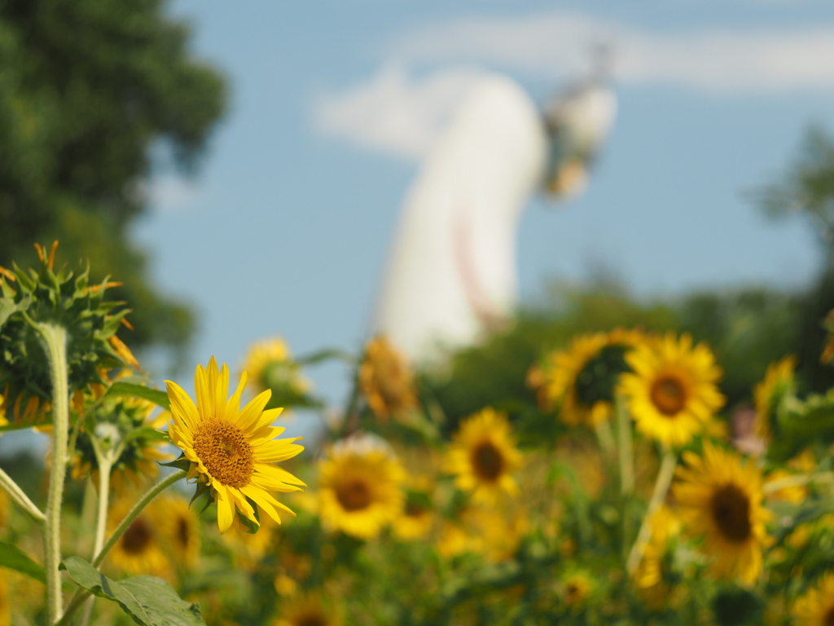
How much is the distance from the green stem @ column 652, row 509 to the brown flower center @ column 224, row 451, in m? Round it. Looks like 0.87 metres.
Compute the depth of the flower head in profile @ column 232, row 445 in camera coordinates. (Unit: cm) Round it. The flower head in profile @ column 232, row 445 sits about 103 centimetres away.
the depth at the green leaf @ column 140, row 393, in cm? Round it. Somewhere near 112 centimetres.
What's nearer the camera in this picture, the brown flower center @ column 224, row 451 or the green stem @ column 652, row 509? That would be the brown flower center.
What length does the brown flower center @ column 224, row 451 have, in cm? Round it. Maybe 6 centimetres.
